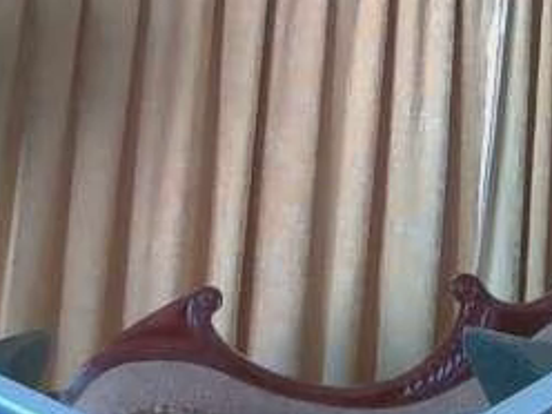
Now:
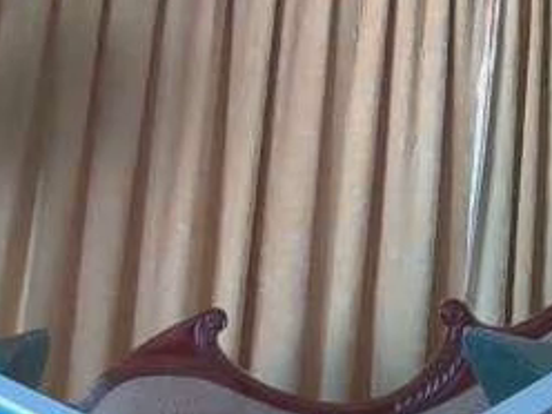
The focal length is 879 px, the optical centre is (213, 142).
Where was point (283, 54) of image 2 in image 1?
[280, 15]
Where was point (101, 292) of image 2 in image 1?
[89, 271]
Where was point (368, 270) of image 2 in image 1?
[372, 244]
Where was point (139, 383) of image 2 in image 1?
[129, 369]
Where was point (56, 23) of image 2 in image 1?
out of view
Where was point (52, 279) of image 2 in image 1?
[36, 257]
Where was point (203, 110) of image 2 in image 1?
[195, 75]
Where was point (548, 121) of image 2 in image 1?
out of view
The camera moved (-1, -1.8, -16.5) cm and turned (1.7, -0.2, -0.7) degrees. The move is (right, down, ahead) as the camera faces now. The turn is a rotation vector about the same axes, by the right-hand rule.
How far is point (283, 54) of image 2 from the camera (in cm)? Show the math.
Same point in image 1: (280, 15)
Lens distortion: small
Without the rotation = (280, 15) rotated by (-1.7, 0.2, 0.7) degrees = (284, 42)
Shift in y = 42 - 54 = -12 px
Pixels from centre = 42 - 142 = -100 px
Depth = (focal length × move down - pixels from centre × move ahead) / shift = (879 × (-1.8) - (-100) × (-16.5)) / (-12) = (-1582.2 - 1650) / (-12) = -3232.2 / (-12) = 269.3 cm
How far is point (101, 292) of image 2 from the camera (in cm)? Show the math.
Same point in image 1: (89, 271)
Lens distortion: small
Without the rotation = (89, 271) rotated by (-1.7, 0.2, 0.7) degrees = (90, 296)
Shift in x = 90 - 101 = -11 px
Pixels from centre = 90 - 213 = -123 px
Depth = (focal length × move right - pixels from centre × move ahead) / shift = (879 × (-1) - (-123) × (-16.5)) / (-11) = (-879 - 2029.5) / (-11) = -2908.5 / (-11) = 264.4 cm
